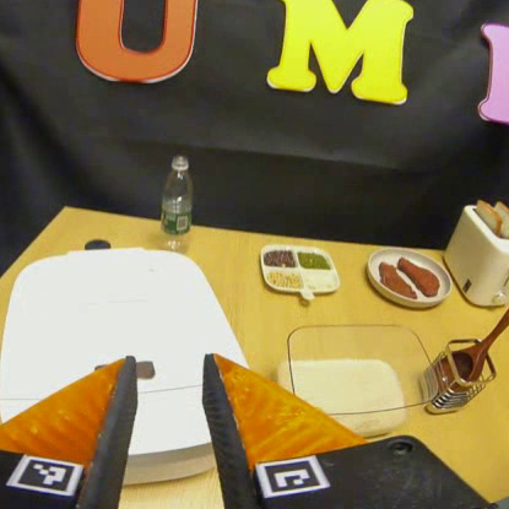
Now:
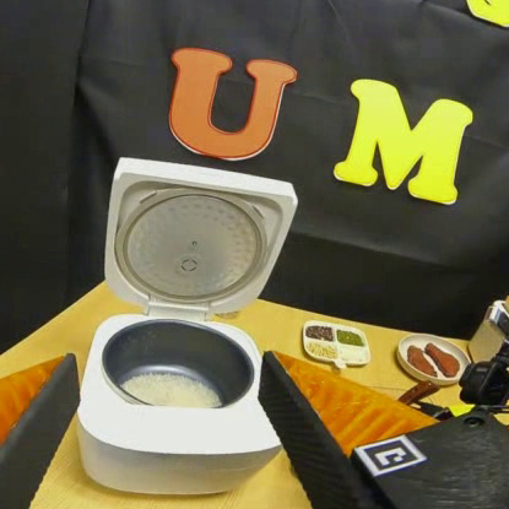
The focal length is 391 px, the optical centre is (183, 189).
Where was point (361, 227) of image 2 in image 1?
[306, 136]
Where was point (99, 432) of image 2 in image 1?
hidden
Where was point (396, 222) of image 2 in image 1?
[344, 128]
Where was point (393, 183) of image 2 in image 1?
[334, 85]
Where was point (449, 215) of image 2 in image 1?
[401, 115]
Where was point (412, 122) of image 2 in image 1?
[347, 20]
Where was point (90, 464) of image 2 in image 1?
hidden
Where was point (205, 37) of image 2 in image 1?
out of view
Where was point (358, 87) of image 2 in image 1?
out of view
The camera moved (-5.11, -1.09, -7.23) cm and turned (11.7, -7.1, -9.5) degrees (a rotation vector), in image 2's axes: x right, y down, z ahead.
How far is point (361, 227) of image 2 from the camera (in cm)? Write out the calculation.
Match in image 1: (306, 136)
Lens distortion: too large to triangulate
Depth by eye ≈ 89.8 cm
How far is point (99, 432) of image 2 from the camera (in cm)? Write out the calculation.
Match in image 1: hidden, so can't triangulate
Depth by eye ≈ 26.2 cm
